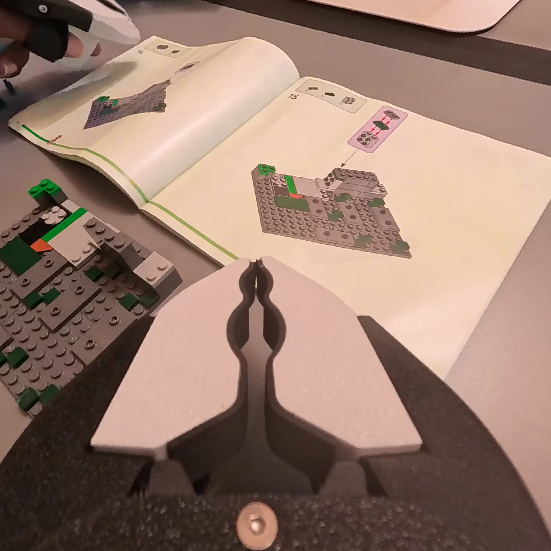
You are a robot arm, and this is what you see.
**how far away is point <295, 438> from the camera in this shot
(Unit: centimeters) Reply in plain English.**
Measured from the camera, point <295, 438> is 6.9 cm away.

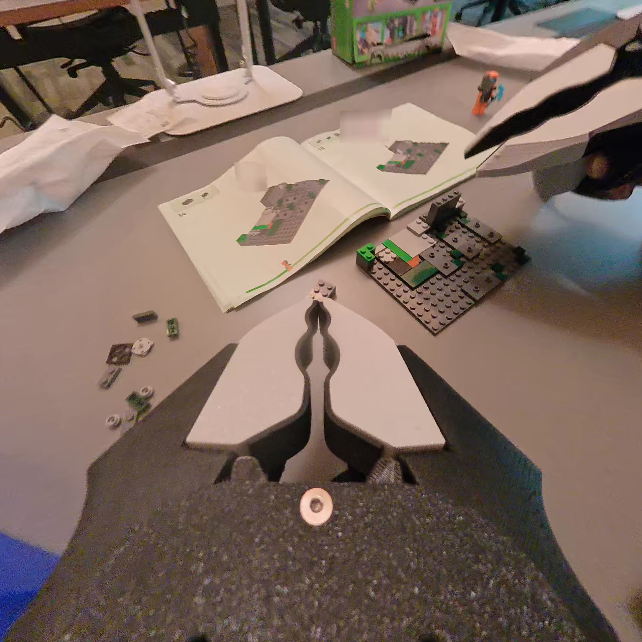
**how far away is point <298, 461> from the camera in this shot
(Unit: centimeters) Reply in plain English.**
Measured from the camera, point <298, 461> is 17.2 cm away.

